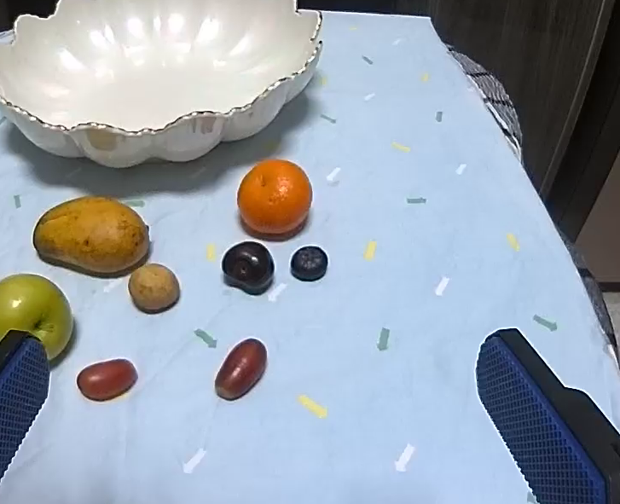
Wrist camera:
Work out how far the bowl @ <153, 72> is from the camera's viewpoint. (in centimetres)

45.0 centimeters

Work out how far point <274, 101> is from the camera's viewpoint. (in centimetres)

33.7 centimeters

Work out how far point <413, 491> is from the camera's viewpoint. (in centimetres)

22.0 centimeters

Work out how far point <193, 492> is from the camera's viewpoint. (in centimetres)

21.5 centimeters

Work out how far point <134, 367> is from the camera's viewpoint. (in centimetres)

25.8 centimeters

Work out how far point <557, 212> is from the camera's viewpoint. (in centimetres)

86.9 centimeters

